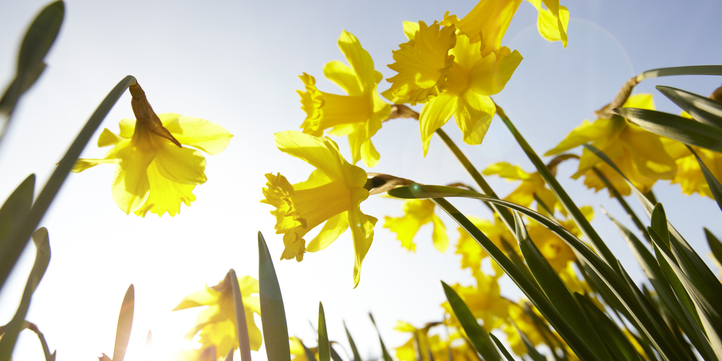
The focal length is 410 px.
[request] Estimate the distance from the camera to the green stem seen at 562,195.
(A) 26 centimetres
(B) 45 centimetres
[reply] A
